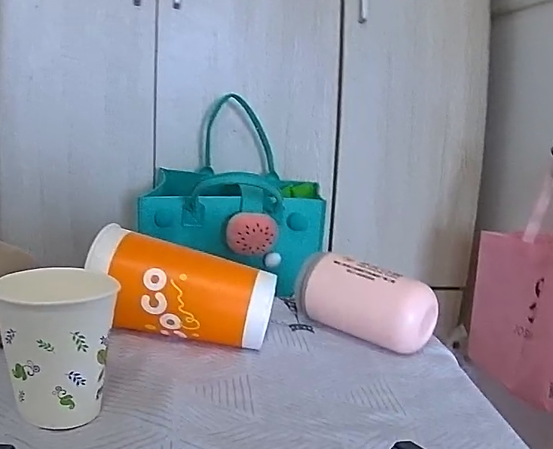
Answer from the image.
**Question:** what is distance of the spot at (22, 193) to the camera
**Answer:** around 966 millimetres

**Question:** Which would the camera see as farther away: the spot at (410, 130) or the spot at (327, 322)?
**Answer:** the spot at (410, 130)

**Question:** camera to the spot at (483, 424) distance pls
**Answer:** around 336 millimetres

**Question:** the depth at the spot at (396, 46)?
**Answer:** around 1086 millimetres

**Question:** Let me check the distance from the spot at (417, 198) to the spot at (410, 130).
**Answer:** around 144 millimetres

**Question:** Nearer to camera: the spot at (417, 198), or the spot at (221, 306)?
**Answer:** the spot at (221, 306)

